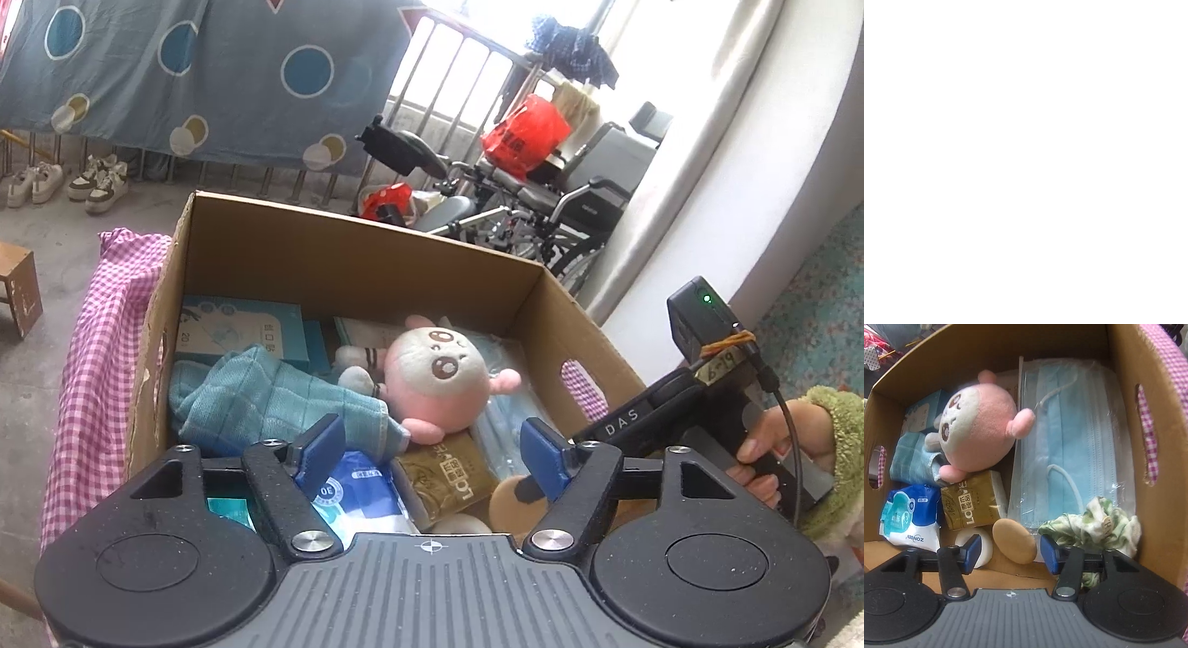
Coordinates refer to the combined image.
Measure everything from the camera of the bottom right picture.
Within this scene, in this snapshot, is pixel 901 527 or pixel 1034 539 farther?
pixel 901 527

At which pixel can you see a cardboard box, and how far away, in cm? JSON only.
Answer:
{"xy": [1160, 463], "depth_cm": 8.9}

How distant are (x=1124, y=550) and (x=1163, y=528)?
37 millimetres

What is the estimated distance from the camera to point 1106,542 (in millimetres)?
120

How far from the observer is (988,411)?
149mm

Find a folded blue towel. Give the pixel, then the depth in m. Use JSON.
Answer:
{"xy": [913, 463], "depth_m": 0.236}

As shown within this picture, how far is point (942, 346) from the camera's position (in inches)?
6.31

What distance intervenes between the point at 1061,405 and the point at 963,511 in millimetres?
147

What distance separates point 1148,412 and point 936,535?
0.238 m

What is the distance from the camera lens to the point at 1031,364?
0.182 meters

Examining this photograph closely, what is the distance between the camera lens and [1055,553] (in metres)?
0.098

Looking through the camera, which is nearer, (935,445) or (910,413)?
(935,445)

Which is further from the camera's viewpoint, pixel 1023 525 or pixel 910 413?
pixel 910 413

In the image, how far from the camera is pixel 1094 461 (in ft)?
0.524

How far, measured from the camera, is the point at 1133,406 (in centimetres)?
13.1

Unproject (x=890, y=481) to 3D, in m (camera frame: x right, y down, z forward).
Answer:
(-0.238, -0.011, 0.269)

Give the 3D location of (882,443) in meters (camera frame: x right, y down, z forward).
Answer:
(-0.246, -0.078, 0.247)

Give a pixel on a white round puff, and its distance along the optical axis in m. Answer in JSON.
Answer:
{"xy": [986, 547], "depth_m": 0.190}

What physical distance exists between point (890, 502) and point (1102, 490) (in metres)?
0.291

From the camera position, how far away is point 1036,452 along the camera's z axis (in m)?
0.177

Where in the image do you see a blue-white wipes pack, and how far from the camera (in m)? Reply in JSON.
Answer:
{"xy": [913, 521], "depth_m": 0.206}

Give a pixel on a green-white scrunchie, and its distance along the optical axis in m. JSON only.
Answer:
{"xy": [1095, 526], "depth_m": 0.120}

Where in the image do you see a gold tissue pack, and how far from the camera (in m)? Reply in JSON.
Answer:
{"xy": [973, 506], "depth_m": 0.185}
